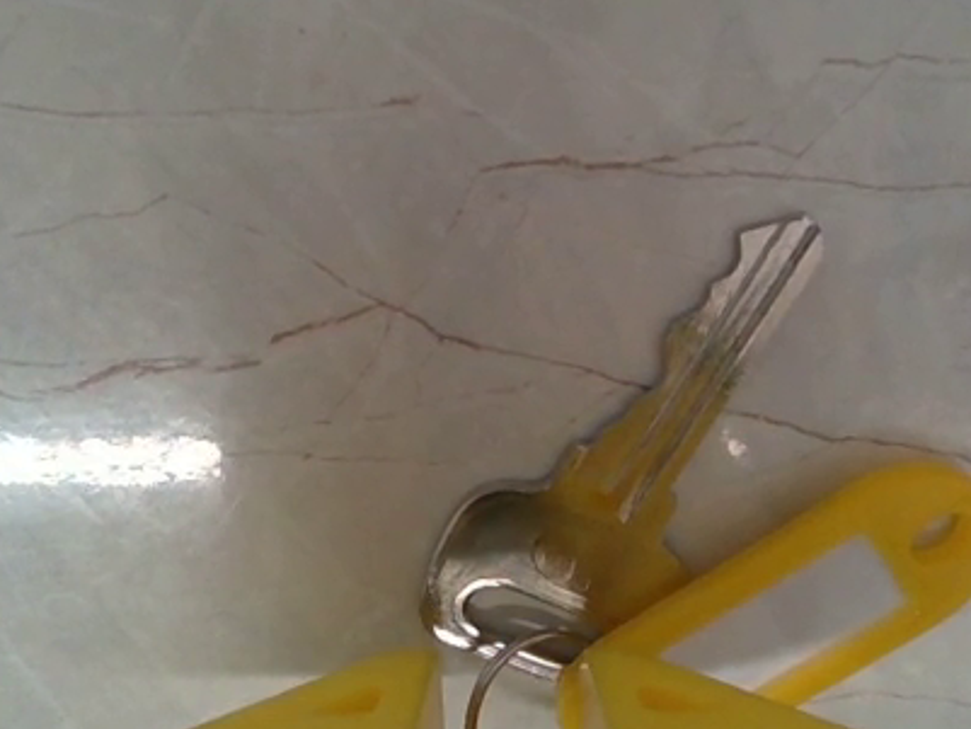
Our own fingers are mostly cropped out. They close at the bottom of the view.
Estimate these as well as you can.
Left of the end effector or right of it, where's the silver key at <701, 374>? Right.
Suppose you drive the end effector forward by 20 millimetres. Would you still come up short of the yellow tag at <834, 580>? No.
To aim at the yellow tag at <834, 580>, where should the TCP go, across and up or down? Right: 33 millimetres and up: 8 millimetres.
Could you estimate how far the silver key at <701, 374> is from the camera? 86 millimetres.
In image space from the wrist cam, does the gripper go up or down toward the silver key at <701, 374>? Up.
